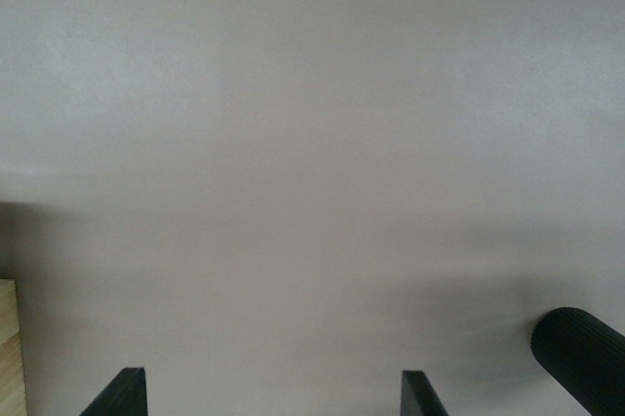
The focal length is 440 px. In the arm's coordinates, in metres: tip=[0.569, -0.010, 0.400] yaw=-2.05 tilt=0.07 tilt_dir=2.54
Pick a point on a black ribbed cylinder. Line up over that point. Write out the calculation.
Black ribbed cylinder: pixel (612, 376)
Where the gripper would land: (297, 212)
Gap right in the image: about 0.321 m
Gap up in the image: about -0.152 m
Image right, in the arm's axes = (cos(yaw), sin(yaw)) = (cos(-2.05), sin(-2.05)) = (-0.461, -0.887)
Image up, in the arm's axes = (-sin(yaw), cos(yaw)) = (0.887, -0.461)
Move = gap right * image right + gap up * image up = 0.321 * (-0.461, -0.887) + (-0.152) * (0.887, -0.461) = (-0.283, -0.215) m
New position = tip + move = (0.569, -0.010) + (-0.283, -0.215) = (0.286, -0.225) m
Distance to move = sqrt((-0.283)^2 + (-0.215)^2) = 0.355 m
Lined up already (within 0.02 m)? 0.355 >= 0.02, so no
